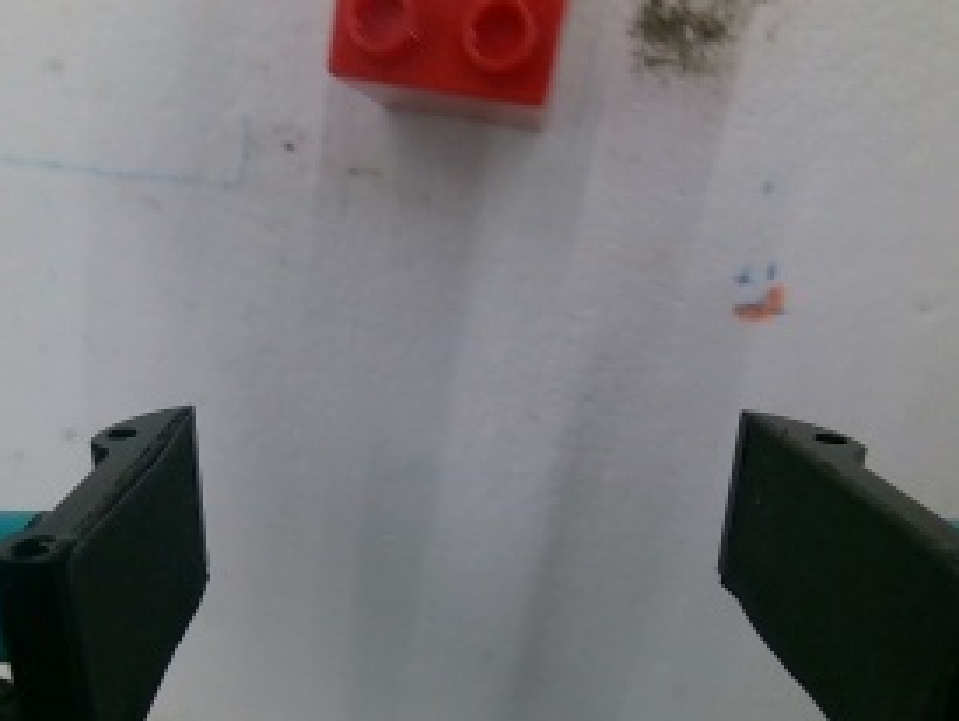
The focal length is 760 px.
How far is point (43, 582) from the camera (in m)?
0.066
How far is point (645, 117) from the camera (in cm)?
13.6
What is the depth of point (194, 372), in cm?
16.7
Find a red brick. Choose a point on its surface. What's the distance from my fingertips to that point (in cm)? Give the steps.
Where the fingertips would meet: at (453, 470), depth ≈ 11.4 cm
Red brick: at (449, 57), depth ≈ 10.6 cm
Forward = object depth - fingertip depth = 10.6 - 11.4 = -0.8 cm
Right of the fingertips ≈ -0.1 cm
Down from the fingertips ≈ -5.8 cm
Total distance = √(forward² + right² + down²) = √((-0.8)² + (-0.1)² + (-5.8)²) = 5.9 cm
